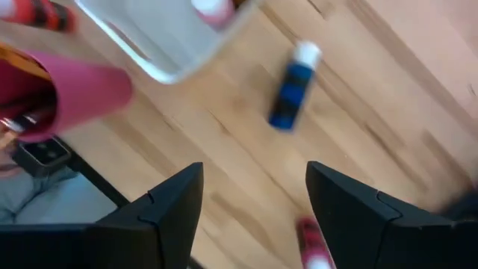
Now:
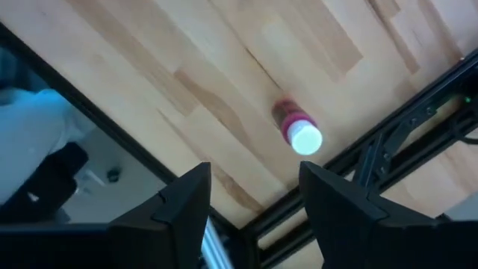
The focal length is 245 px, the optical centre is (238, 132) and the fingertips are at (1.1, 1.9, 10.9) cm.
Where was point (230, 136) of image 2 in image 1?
[257, 243]
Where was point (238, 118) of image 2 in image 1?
[264, 229]
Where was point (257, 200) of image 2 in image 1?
out of view
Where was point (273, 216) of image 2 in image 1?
out of view
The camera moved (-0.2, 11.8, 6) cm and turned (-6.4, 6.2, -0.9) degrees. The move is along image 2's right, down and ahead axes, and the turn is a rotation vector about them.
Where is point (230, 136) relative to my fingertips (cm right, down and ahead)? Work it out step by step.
Same point in image 1: (257, 243)
Lens distortion: small
Corrected for the turn = (257, 243) rotated by (6.4, -6.2, 0.9) degrees = (229, 211)
Shift in y = 211 - 136 = 75 px
Pixels from centre = 211 - 132 = 79 px
Depth = (focal length * move down - pixels from centre * move ahead) / shift = (245 * 11.8 - 79 * 6) / 75 = (2891 - 474) / 75 = 2417 / 75 = 32.2 cm
Right of the camera = (x - centre x) * depth / focal length = (230 - 238) * 32.2 / 245 = -1.1 cm
Down from the camera = (y - centre y) * depth / focal length = (136 - 132) * 32.2 / 245 = 0.5 cm
From the fingertips = (right, down, depth) - fingertips = (-1.1, 0.5, 32.2) - (1.1, 1.9, 10.9) = (-2.2, -1.4, 21.3) cm
Between the fingers? no
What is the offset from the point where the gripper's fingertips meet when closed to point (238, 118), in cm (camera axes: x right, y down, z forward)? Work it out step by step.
Same point in image 1: (264, 229)
Lens distortion: small
Corrected for the turn = (264, 229) rotated by (6.4, -6.2, 0.9) degrees = (236, 198)
Shift in y = 198 - 118 = 80 px
Pixels from centre = 198 - 132 = 66 px
Depth = (focal length * move down - pixels from centre * move ahead) / shift = (245 * 11.8 - 66 * 6) / 80 = (2891 - 396) / 80 = 2495 / 80 = 31.2 cm
Right of the camera = (x - centre x) * depth / focal length = (238 - 238) * 31.2 / 245 = 0.0 cm
Down from the camera = (y - centre y) * depth / focal length = (118 - 132) * 31.2 / 245 = -1.8 cm
From the fingertips = (right, down, depth) - fingertips = (0.0, -1.8, 31.2) - (1.1, 1.9, 10.9) = (-1.1, -3.7, 20.3) cm
Between the fingers? no
